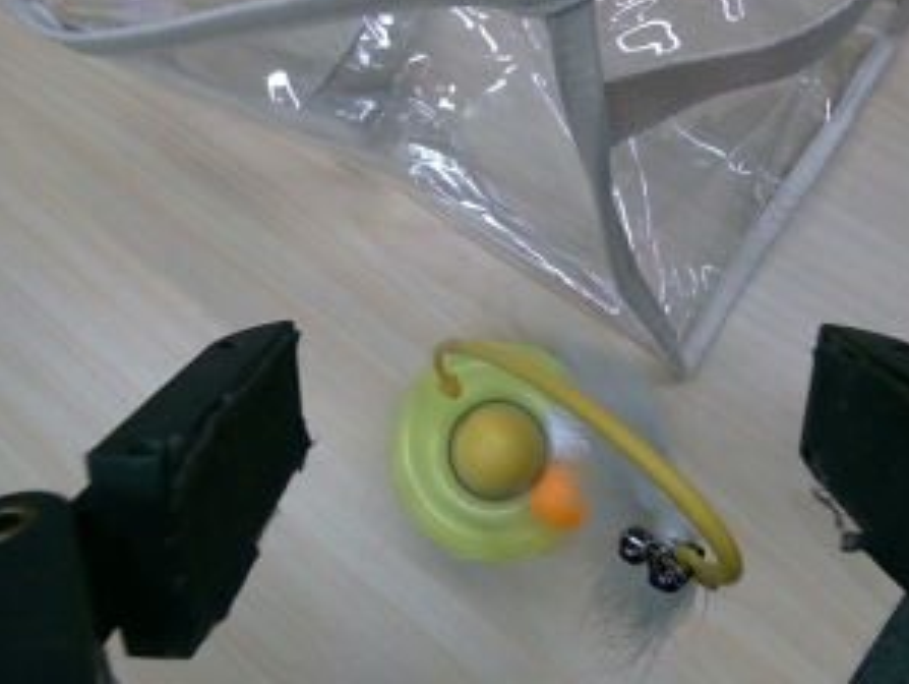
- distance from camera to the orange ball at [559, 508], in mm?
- ~246 mm
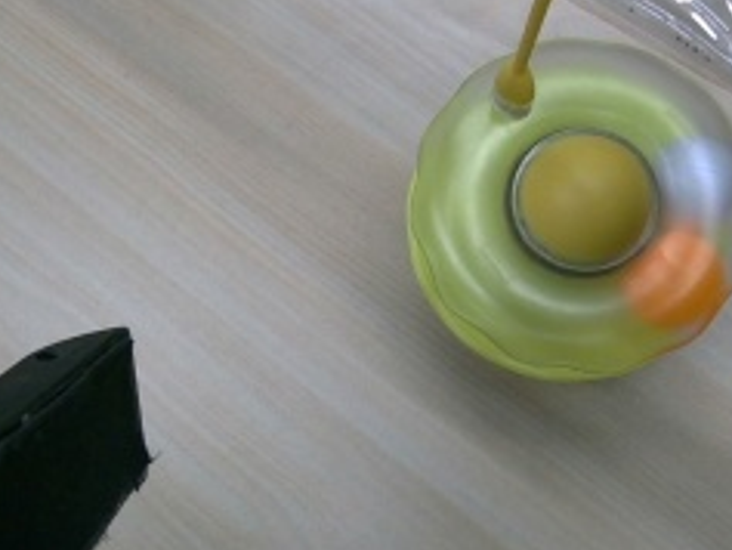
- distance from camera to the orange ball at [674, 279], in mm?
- ~157 mm
